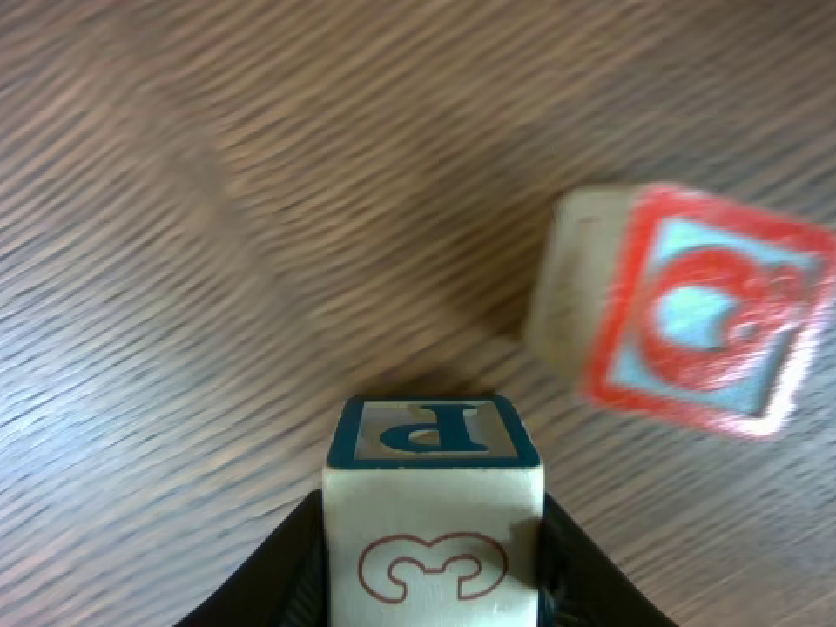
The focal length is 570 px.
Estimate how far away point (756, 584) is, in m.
0.12
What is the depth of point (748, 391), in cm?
7.5
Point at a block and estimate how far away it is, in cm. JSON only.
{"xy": [432, 471], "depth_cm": 7.5}
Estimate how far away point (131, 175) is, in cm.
9.2
